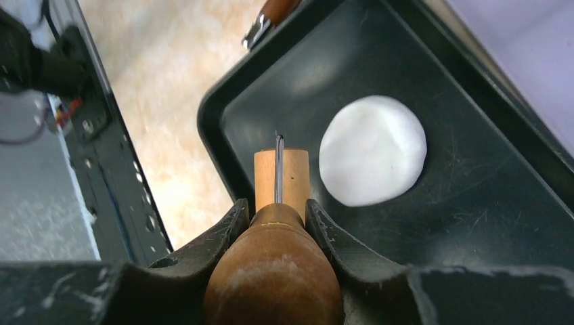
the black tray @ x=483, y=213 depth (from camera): 22.7 centimeters
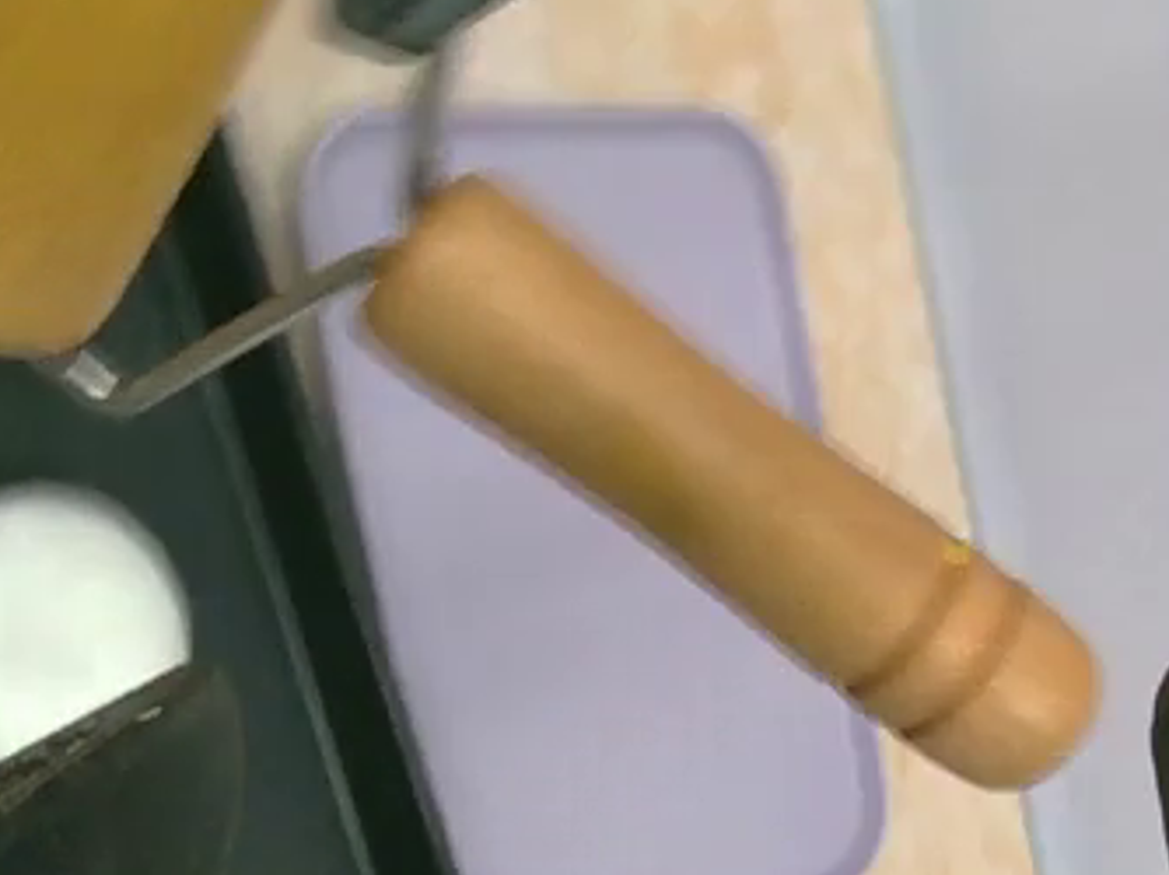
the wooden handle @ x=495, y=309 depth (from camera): 19.4 centimeters
